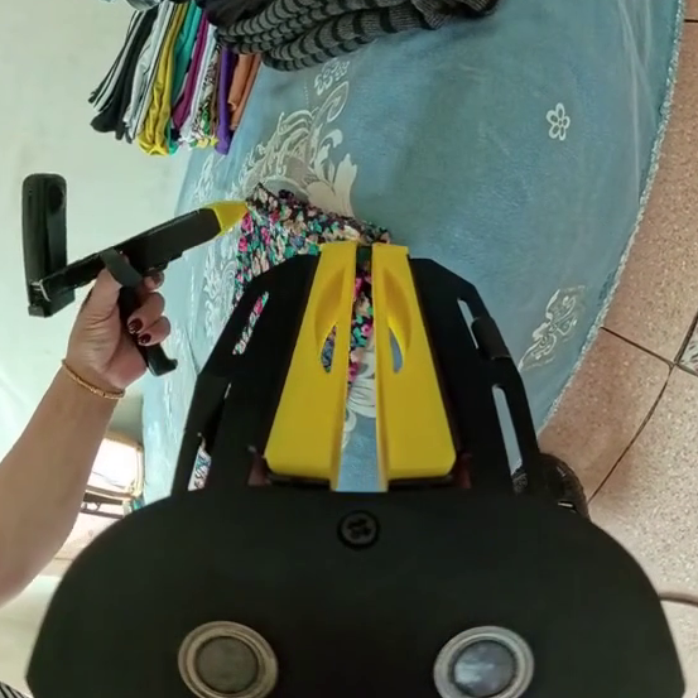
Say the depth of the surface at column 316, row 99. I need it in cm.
Estimated at 30.6 centimetres.
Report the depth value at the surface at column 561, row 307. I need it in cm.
That's 30.5 centimetres.
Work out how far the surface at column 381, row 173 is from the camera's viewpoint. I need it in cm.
Estimated at 21.7 centimetres.
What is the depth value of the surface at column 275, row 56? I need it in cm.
Roughly 31.4 centimetres.
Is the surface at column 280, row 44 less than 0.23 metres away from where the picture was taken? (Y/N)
N
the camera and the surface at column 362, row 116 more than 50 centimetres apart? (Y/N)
N
